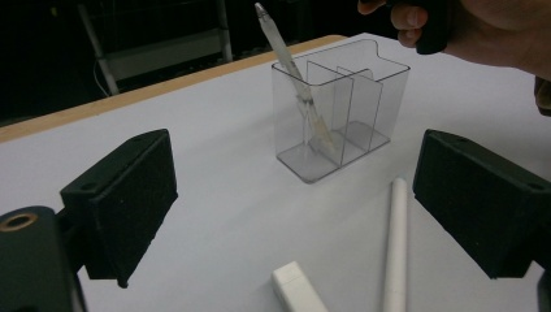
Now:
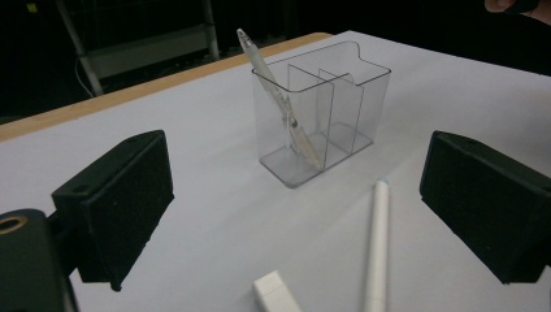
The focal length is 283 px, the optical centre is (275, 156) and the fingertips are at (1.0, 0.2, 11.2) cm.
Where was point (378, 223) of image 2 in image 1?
[397, 219]
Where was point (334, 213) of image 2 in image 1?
[352, 209]
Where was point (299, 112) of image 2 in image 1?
[319, 106]
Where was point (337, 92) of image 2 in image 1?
[356, 88]
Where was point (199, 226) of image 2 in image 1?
[215, 218]
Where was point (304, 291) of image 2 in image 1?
[323, 283]
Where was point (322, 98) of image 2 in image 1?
[341, 93]
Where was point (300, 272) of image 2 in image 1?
[318, 264]
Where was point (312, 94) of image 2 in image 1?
[332, 88]
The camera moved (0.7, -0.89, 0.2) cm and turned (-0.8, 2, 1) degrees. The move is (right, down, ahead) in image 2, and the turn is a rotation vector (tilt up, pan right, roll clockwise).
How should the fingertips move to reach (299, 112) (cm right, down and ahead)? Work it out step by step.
In image 1: (319, 106)
Lens distortion: small
Corrected for the turn = (319, 106) rotated by (0.8, -2, -1) degrees = (308, 101)
Parallax in y = 101 - 112 = -11 px
Pixels from centre = 101 - 156 = -55 px
Depth = (focal length * move down - pixels from centre * move ahead) / parallax = (283 * (-0.89) - (-55) * 0.2) / (-11) = (-251.87 - (-11)) / (-11) = -240.87 / (-11) = 21.9 cm
Right of the camera = (x - centre x) * depth / focal length = (299 - 275) * 21.9 / 283 = 1.9 cm
Down from the camera = (y - centre y) * depth / focal length = (112 - 156) * 21.9 / 283 = -3.4 cm
Offset = (right, down, depth) - fingertips = (1.9, -3.4, 21.9) - (1.0, 0.2, 11.2) = (0.9, -3.6, 10.7) cm
Would the fingertips close on that exact spot? no
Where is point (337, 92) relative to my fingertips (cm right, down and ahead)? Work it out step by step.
In image 1: (356, 88)
Lens distortion: small
Corrected for the turn = (356, 88) rotated by (0.8, -2, -1) degrees = (344, 83)
Parallax in y = 83 - 92 = -9 px, too small to triangulate
Depth by eye ≈ 23.9 cm
Right of the camera = (x - centre x) * depth / focal length = (337 - 275) * 23.9 / 283 = 5.2 cm
Down from the camera = (y - centre y) * depth / focal length = (92 - 156) * 23.9 / 283 = -5.4 cm
Offset = (right, down, depth) - fingertips = (5.2, -5.4, 23.9) - (1.0, 0.2, 11.2) = (4.2, -5.6, 12.7) cm
Would the fingertips close on that exact spot? no
